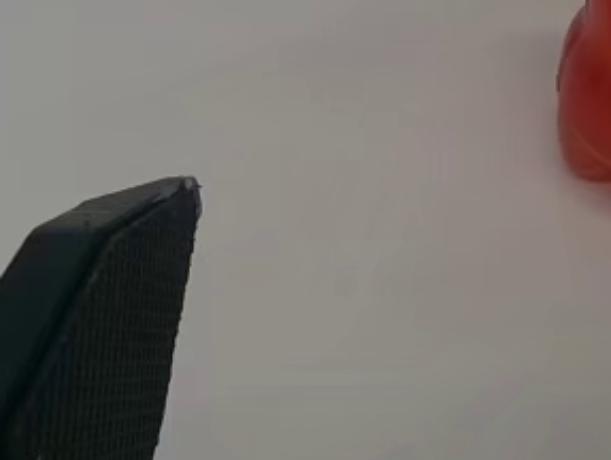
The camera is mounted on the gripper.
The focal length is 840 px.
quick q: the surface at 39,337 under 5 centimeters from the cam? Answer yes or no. no
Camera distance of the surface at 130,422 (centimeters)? ~8.4 centimeters
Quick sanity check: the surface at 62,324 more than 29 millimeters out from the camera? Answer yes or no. yes
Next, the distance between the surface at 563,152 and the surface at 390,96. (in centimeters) ~5.7 centimeters
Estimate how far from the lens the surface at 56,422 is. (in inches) ~2.7 inches
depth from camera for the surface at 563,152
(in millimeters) ~233 millimeters
